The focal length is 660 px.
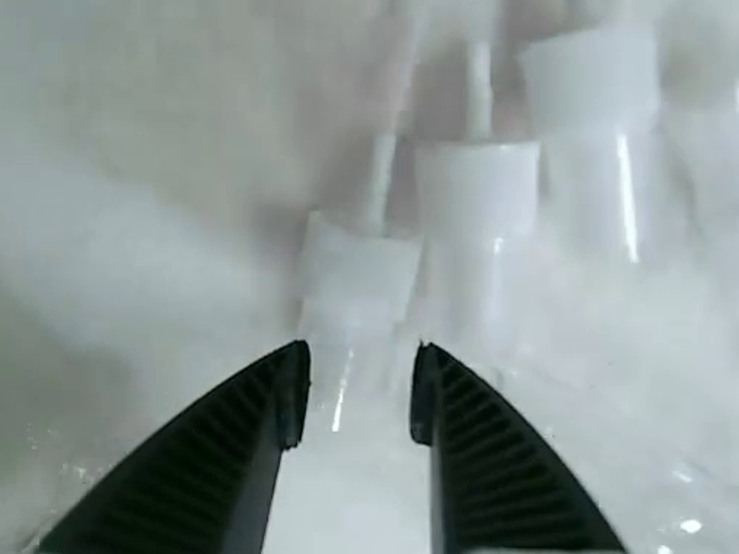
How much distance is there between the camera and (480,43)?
0.14m

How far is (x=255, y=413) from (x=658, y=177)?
0.10 metres

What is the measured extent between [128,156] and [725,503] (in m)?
0.18

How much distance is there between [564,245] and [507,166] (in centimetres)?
2.6

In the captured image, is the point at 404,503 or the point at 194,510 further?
the point at 404,503

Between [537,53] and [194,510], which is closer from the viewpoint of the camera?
[194,510]

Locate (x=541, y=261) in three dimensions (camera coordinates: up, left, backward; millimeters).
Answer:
(4, -41, -157)

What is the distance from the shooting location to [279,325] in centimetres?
15.8

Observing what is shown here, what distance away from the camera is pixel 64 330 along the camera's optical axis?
0.15 m

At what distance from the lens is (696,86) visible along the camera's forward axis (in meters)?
0.14

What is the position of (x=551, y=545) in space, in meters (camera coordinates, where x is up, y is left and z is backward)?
(-0.035, -0.024, -0.086)

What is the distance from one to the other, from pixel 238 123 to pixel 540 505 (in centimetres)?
9.7

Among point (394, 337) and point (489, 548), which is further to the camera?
point (394, 337)

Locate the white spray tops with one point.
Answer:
(481, 196)

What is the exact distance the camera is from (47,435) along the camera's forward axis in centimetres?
16.4

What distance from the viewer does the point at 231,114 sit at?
0.14 m

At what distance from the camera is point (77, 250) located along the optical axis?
15.0 centimetres

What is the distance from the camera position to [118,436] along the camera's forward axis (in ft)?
0.54
